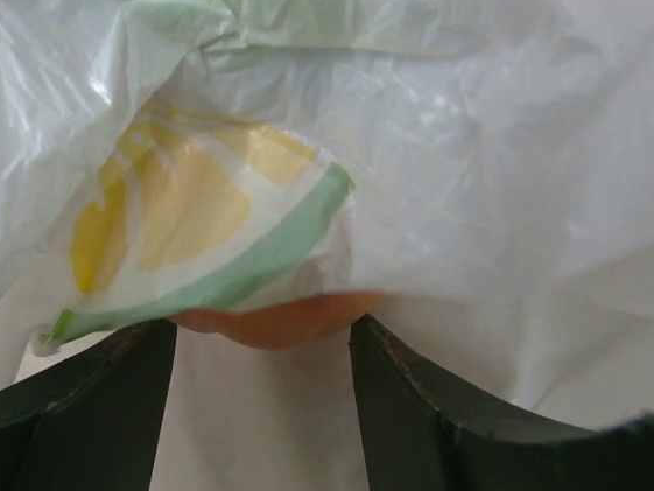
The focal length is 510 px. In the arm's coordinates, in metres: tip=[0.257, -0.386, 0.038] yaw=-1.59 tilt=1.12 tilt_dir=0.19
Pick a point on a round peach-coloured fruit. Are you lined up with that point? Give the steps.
Round peach-coloured fruit: pixel (272, 328)
Where the gripper would land if lowered straight down: (260, 321)
Error right in the image: about 0.014 m
Error up in the image: about -0.004 m
Image right, in the arm's axes = (cos(yaw), sin(yaw)) = (cos(-1.59), sin(-1.59)) = (-0.019, -1.000)
Image up, in the arm's axes = (-sin(yaw), cos(yaw)) = (1.000, -0.019)
Move = error right * image right + error up * image up = 0.014 * (-0.019, -1.000) + (-0.004) * (1.000, -0.019) = (-0.004, -0.014) m
New position = tip + move = (0.257, -0.386) + (-0.004, -0.014) = (0.253, -0.400) m
Length of the move = sqrt((-0.004)^2 + (-0.014)^2) = 0.015 m
Lined up (within 0.02 m)? 0.015 < 0.02, so yes
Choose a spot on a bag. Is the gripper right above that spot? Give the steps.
Bag: pixel (100, 153)
Where the gripper would land if lowered straight down: (260, 321)
Error right in the image: about -0.005 m
Error up in the image: about 0.028 m
Image right, in the arm's axes = (cos(yaw), sin(yaw)) = (cos(-1.59), sin(-1.59)) = (-0.019, -1.000)
Image up, in the arm's axes = (-sin(yaw), cos(yaw)) = (1.000, -0.019)
Move = error right * image right + error up * image up = -0.005 * (-0.019, -1.000) + 0.028 * (1.000, -0.019) = (0.028, 0.004) m
New position = tip + move = (0.257, -0.386) + (0.028, 0.004) = (0.285, -0.382) m
Length of the move = sqrt(0.028^2 + 0.004^2) = 0.028 m
Lined up (within 0.02 m)? 0.028 >= 0.02, so no
